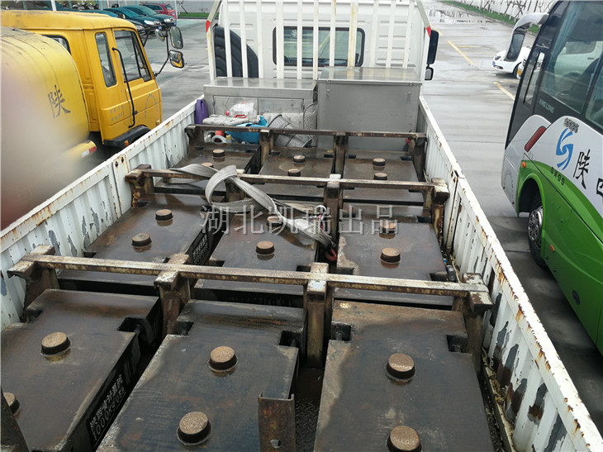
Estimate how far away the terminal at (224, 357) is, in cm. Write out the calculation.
Opposite edges: (208, 359), (237, 359)
True span ≈ 10.4 cm
Apparent span = 237 - 208 = 29 px
Focal length ≈ 470 px
Distance = focal length × true span / apparent span = 470 × 10.4 / 29 = 168.6 cm
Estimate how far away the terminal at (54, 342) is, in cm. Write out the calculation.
Opposite edges: (40, 344), (70, 344)
True span ≈ 11.2 cm
Apparent span = 70 - 40 = 30 px
Distance = focal length × true span / apparent span = 470 × 11.2 / 30 = 175.5 cm
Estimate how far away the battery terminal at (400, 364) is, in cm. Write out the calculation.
Opposite edges: (386, 366), (415, 366)
True span ≈ 10.3 cm
Apparent span = 415 - 386 = 29 px
Distance = focal length × true span / apparent span = 470 × 10.3 / 29 = 166.9 cm
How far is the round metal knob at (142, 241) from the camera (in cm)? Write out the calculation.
Opposite edges: (131, 240), (151, 240)
True span ≈ 11.4 cm
Apparent span = 151 - 131 = 20 px
Distance = focal length × true span / apparent span = 470 × 11.4 / 20 = 267.9 cm
